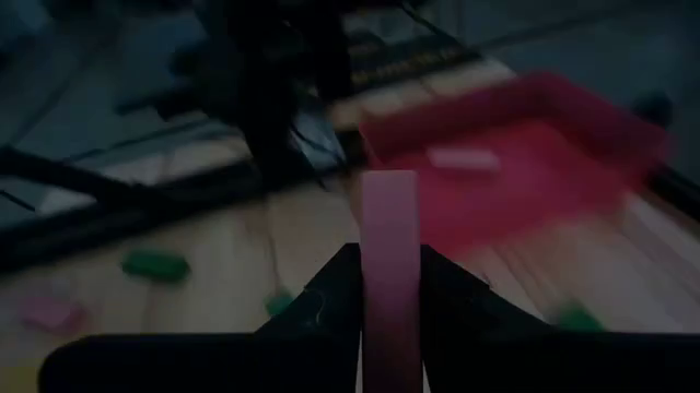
In this photo, with respect to the green block near column 154, row 265, does the red tray near column 576, row 151 appear left or right? Right.
From the camera's view, compared with the red tray near column 576, row 151, is the pink block near column 51, row 314 right or left? Left.
Is the green block near column 154, row 265 narrow enough for the robot's fingers, which open to 0.06 m? Yes.
With the pink block near column 51, row 314 as the reference, is the red tray near column 576, row 151 down or up on screen? Up.
In image coordinates, must the green block near column 154, row 265 move up or down to reach the red tray near column 576, row 151? Up.
